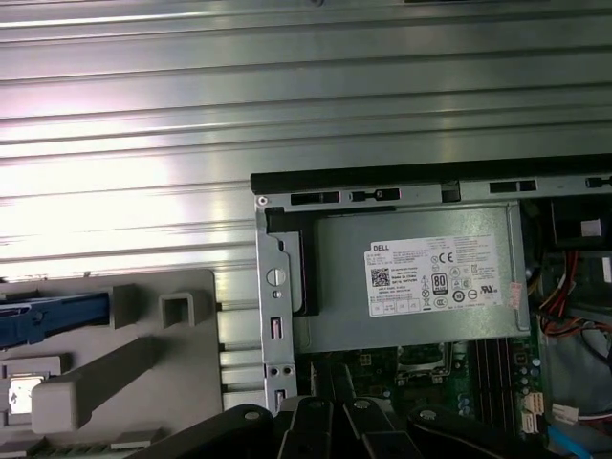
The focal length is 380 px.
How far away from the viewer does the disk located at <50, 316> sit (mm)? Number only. 254
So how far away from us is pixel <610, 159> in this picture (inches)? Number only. 8.4
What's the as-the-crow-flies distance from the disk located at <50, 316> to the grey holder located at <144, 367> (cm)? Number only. 11.8
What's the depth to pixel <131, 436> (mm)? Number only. 347
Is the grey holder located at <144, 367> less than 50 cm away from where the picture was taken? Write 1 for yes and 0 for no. 1
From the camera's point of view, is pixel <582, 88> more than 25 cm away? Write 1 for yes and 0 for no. 1
